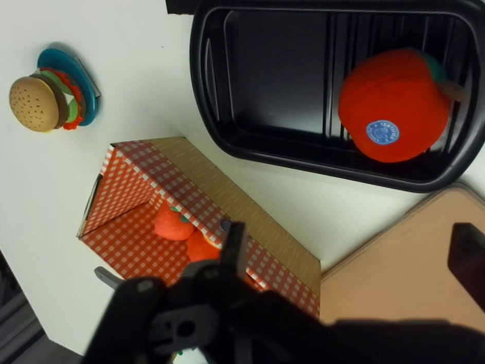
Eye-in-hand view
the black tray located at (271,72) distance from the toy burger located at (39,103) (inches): 11.2
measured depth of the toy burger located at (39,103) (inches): 17.4
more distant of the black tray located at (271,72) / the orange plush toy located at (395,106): black tray
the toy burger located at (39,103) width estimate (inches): 3.9
